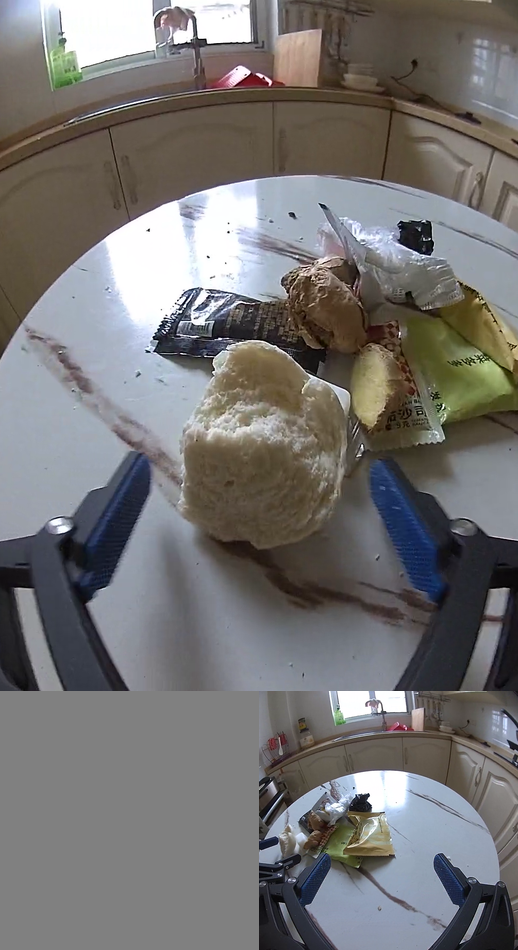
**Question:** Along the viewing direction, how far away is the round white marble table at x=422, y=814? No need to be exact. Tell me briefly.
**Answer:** Around 242 mm.

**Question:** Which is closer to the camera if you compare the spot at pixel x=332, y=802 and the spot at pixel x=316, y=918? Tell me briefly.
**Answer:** Should be the spot at pixel x=316, y=918.

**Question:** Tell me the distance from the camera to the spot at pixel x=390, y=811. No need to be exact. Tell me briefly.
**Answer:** Its depth is about 254 mm.

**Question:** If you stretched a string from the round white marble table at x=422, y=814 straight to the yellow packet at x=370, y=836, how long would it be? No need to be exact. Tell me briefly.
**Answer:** They're about 114 mm apart.

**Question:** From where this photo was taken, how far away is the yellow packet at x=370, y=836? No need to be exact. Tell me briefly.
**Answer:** 192 mm.

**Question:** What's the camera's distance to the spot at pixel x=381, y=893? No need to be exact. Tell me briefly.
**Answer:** The camera is 143 mm from the spot at pixel x=381, y=893.

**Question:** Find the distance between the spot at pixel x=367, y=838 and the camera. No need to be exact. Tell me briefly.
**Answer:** Looks like 188 mm.

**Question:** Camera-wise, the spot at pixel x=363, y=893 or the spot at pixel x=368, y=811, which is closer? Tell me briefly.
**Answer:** Going with the spot at pixel x=363, y=893.

